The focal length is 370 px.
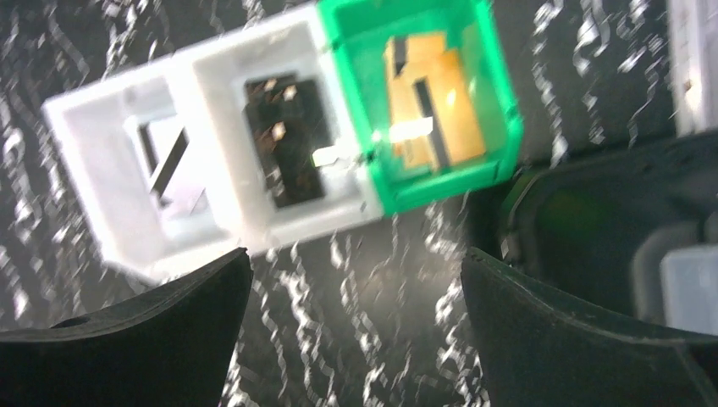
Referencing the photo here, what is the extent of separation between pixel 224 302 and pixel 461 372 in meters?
0.348

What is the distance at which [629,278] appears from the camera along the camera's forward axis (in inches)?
8.54

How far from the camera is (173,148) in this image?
1.229ft

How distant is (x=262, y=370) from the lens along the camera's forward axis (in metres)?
0.409

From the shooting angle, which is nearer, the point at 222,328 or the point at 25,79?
the point at 222,328

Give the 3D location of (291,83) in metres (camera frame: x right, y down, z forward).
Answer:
(-0.066, -0.120, 0.355)

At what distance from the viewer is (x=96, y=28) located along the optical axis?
1.203 feet

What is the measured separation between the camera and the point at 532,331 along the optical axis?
0.286ft

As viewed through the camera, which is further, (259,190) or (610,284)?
(259,190)

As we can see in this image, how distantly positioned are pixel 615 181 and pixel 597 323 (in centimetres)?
18.7

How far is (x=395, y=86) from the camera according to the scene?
1.141 feet

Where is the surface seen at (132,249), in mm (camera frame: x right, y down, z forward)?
(-210, 39, 337)

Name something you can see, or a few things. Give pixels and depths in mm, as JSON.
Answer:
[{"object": "bins", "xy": [345, 197], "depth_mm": 354}]

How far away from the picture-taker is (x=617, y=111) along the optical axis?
1.130 feet

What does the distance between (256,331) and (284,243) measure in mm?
123

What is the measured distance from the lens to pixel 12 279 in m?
0.413

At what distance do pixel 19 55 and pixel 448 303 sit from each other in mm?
513

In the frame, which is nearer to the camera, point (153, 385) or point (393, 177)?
point (153, 385)
